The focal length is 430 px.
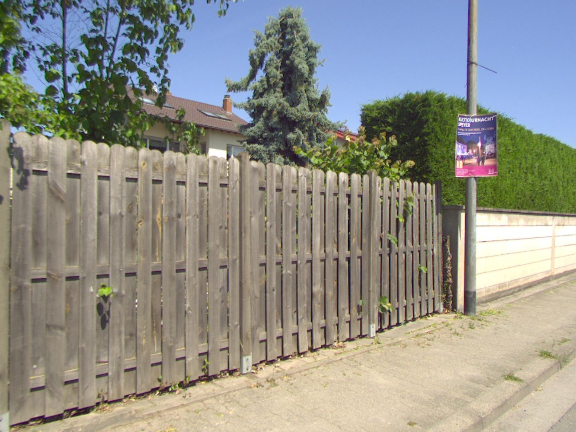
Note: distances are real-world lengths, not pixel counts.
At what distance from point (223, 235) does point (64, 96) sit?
1.81 meters

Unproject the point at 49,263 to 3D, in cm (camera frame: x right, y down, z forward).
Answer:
(-159, 30, 274)

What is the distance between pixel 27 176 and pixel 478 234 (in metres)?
6.53

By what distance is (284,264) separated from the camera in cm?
416

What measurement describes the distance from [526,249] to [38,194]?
8.89 m

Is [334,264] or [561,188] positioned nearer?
[334,264]

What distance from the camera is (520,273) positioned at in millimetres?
8638

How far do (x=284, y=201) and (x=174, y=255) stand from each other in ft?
4.19

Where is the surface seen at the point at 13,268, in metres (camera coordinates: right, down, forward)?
(-1.73, 0.32, 2.58)

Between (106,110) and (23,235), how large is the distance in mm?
1484

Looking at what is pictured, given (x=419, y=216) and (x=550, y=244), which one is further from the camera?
(x=550, y=244)

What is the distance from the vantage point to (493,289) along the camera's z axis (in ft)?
25.3

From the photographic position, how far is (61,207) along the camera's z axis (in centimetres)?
280

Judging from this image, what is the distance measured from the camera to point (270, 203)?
4.07 meters

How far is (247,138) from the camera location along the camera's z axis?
77.3 ft

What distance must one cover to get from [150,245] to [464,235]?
5.08 meters

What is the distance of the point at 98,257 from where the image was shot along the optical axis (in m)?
3.00

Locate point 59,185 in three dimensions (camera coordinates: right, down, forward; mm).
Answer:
(-1523, -196, 2766)

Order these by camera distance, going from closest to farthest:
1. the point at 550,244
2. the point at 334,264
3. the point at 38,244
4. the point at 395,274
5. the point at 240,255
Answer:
the point at 38,244 → the point at 240,255 → the point at 334,264 → the point at 395,274 → the point at 550,244

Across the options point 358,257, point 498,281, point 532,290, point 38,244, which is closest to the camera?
point 38,244

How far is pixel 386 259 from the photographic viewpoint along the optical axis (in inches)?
211

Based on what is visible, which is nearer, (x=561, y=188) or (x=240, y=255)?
(x=240, y=255)

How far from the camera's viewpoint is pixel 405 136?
8.39 metres
